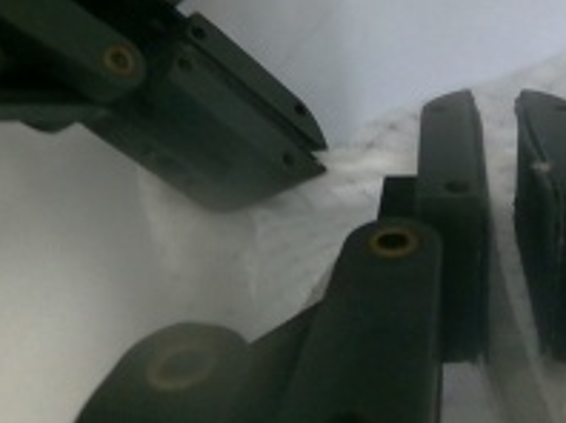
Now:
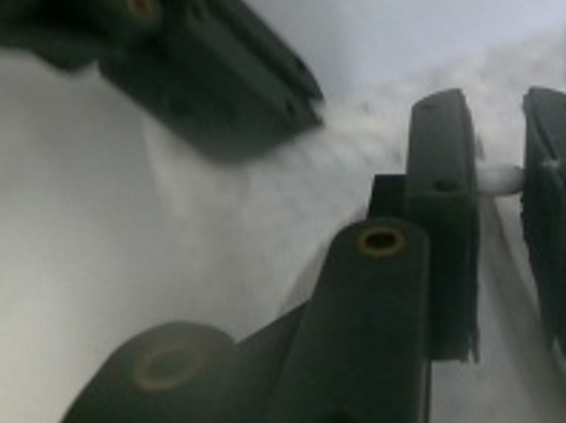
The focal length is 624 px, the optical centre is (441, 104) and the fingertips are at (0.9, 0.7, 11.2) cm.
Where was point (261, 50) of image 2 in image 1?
[256, 97]
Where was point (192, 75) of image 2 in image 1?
[183, 131]
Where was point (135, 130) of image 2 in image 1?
[131, 182]
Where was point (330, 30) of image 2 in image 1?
[333, 68]
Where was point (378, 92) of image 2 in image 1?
[384, 127]
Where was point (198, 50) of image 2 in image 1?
[187, 104]
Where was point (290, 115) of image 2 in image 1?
[287, 166]
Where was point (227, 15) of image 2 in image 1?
[219, 63]
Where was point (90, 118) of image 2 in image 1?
[84, 171]
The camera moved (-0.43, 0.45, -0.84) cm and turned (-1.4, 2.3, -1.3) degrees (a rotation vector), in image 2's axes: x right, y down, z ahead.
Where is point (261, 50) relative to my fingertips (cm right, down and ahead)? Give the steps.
Match in image 1: (256, 97)
Lens distortion: small
Without the rotation = (256, 97) rotated by (1.4, -2.3, 1.3) degrees = (229, 77)
Shift in x = 229 - 261 = -32 px
Pixels from centre = 229 - 441 = -212 px
Depth = (focal length * move right - pixels from centre * move ahead) / shift = (624 * (-0.43) - (-212) * (-0.84)) / (-32) = (-268.32 - 178.08) / (-32) = -446.4 / (-32) = 13.9 cm
Right of the camera = (x - centre x) * depth / focal length = (261 - 441) * 13.9 / 624 = -4.0 cm
Down from the camera = (y - centre y) * depth / focal length = (50 - 104) * 13.9 / 624 = -1.2 cm
From the fingertips = (right, down, depth) - fingertips = (-4.0, -1.2, 13.9) - (0.9, 0.7, 11.2) = (-4.9, -1.9, 2.7) cm
Would the fingertips close on that exact spot? no
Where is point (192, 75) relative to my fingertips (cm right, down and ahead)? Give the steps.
Match in image 1: (183, 131)
Lens distortion: small
Without the rotation = (183, 131) rotated by (1.4, -2.3, 1.3) degrees = (153, 110)
Shift in x = 153 - 192 = -39 px
Pixels from centre = 153 - 441 = -288 px
Depth = (focal length * move right - pixels from centre * move ahead) / shift = (624 * (-0.43) - (-288) * (-0.84)) / (-39) = (-268.32 - 241.92) / (-39) = -510.24 / (-39) = 13.1 cm
Right of the camera = (x - centre x) * depth / focal length = (192 - 441) * 13.1 / 624 = -5.2 cm
Down from the camera = (y - centre y) * depth / focal length = (75 - 104) * 13.1 / 624 = -0.6 cm
From the fingertips = (right, down, depth) - fingertips = (-5.2, -0.6, 13.1) - (0.9, 0.7, 11.2) = (-6.1, -1.3, 1.9) cm
Would the fingertips close on that exact spot? no
